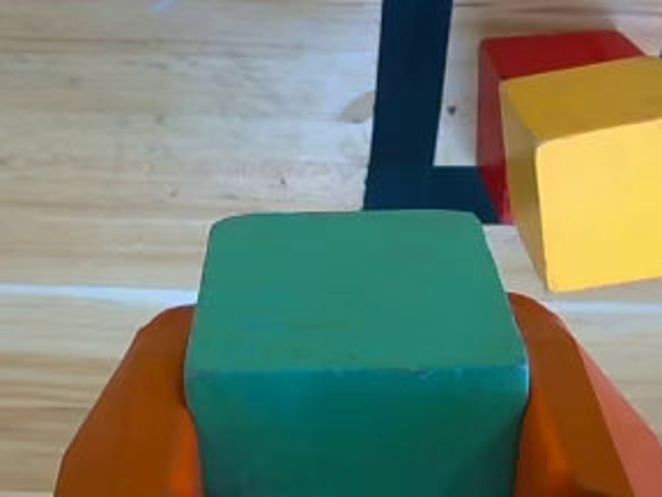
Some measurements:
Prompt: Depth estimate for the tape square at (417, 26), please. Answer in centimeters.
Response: 26.1 cm.

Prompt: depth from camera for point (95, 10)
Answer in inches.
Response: Close to 10.0 in.

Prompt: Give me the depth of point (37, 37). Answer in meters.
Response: The camera is 0.258 m from point (37, 37).

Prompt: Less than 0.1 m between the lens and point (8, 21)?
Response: No

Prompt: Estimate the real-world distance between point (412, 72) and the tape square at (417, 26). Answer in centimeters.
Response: ~1.3 cm

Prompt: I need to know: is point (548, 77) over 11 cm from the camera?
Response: Yes

